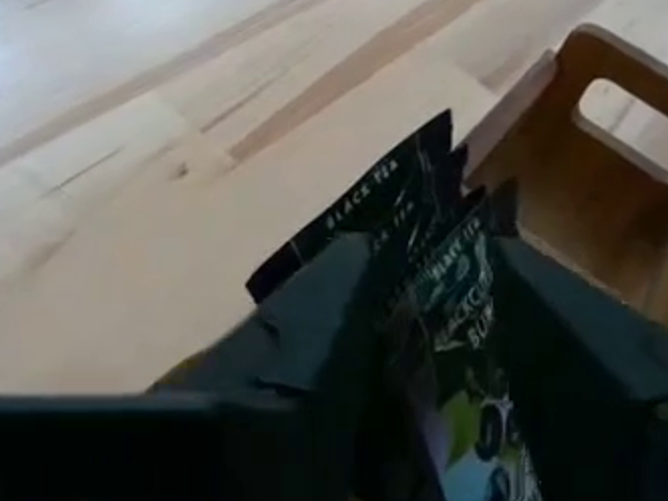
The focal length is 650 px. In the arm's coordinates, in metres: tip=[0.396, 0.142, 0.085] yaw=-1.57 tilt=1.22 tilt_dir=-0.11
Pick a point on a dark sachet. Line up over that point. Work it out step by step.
Dark sachet: pixel (411, 242)
Spot straight below the gripper: (424, 307)
Offset right in the image ≈ -0.004 m
Offset up in the image ≈ 0.011 m
Image right, in the arm's axes = (cos(yaw), sin(yaw)) = (cos(-1.57), sin(-1.57)) = (0.001, -1.000)
Image up, in the arm's axes = (-sin(yaw), cos(yaw)) = (1.000, 0.001)
Move = offset right × image right + offset up × image up = -0.004 × (0.001, -1.000) + 0.011 × (1.000, 0.001) = (0.011, 0.004) m
New position = tip + move = (0.396, 0.142) + (0.011, 0.004) = (0.407, 0.146) m
Length of the move = √(0.011² + 0.004²) = 0.012 m
Lined up already (within 0.02 m)? 0.012 < 0.02, so yes
